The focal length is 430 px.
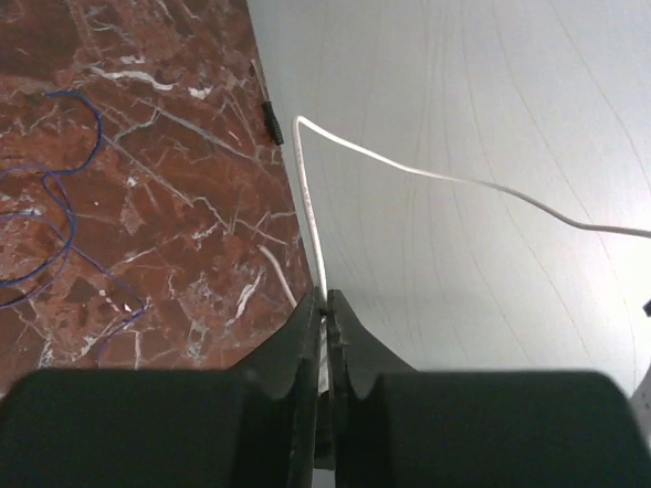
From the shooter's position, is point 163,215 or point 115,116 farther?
point 163,215

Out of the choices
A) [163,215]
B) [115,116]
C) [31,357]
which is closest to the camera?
[31,357]

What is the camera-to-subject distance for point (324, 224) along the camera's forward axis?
828mm

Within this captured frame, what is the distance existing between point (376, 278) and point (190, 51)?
0.49 metres

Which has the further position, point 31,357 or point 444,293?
point 444,293

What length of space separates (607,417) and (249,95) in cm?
70.9

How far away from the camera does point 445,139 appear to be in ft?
2.35

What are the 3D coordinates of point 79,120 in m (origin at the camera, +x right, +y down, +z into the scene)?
(-0.228, -0.114, 0.395)

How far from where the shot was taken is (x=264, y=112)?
0.71 metres

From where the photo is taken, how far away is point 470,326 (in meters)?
0.77

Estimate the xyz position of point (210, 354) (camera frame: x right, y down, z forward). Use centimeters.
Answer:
(-13.6, 13.1, 51.0)

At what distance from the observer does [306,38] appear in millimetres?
758

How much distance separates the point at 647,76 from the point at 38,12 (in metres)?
0.74

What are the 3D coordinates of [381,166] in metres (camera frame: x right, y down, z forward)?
(0.100, -0.138, 0.763)

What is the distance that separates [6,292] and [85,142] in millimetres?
153

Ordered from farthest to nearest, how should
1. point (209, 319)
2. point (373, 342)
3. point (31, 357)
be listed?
1. point (209, 319)
2. point (31, 357)
3. point (373, 342)

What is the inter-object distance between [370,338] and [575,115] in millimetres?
688

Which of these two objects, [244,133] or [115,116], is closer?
[115,116]

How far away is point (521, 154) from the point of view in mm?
679

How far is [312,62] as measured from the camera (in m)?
0.77

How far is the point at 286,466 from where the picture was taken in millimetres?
56

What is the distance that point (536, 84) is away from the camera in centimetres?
65.0

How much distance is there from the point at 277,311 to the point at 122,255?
0.29m
